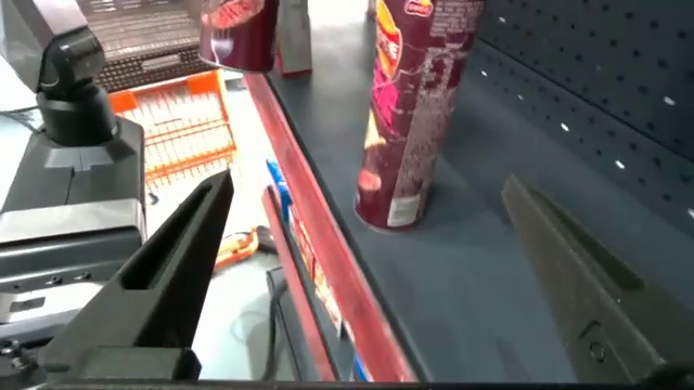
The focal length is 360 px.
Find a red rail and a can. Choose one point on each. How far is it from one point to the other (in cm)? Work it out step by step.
Red rail: pixel (376, 346), depth ≈ 26.3 cm
Can: pixel (236, 21), depth ≈ 27.9 cm
Difference in the image plane ≈ 27.4 cm
Depth difference = 27.9 - 26.3 = 1.6 cm
Straight-line distance = √(difference in the image plane² + depth difference²) = √(27.4² + 1.6²) = 27.4 cm
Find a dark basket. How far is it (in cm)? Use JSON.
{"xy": [145, 30], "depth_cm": 78.4}
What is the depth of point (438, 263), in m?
0.303
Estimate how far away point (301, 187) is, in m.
0.373
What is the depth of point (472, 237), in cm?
32.3
